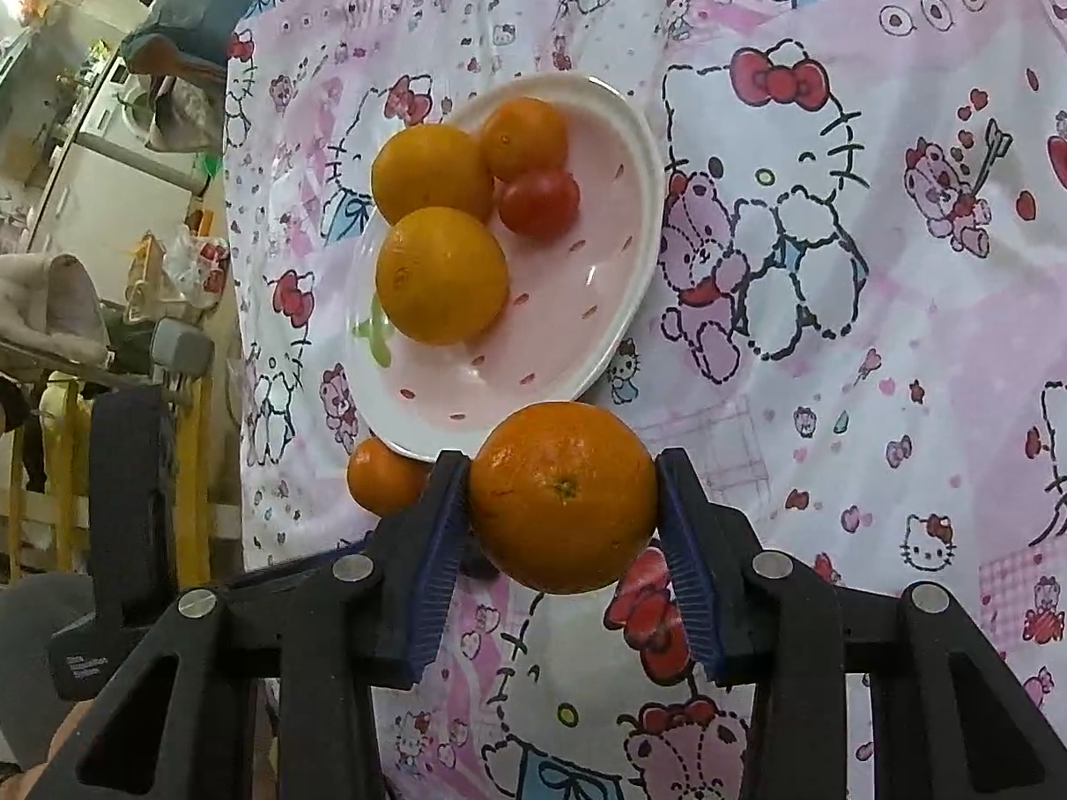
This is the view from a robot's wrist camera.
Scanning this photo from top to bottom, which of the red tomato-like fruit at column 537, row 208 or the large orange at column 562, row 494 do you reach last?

the large orange

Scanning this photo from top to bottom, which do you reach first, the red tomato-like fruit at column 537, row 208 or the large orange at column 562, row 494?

the red tomato-like fruit

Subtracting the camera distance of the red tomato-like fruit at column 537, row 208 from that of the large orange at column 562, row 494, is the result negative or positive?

negative

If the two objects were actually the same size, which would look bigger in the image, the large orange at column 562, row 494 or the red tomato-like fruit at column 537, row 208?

the large orange

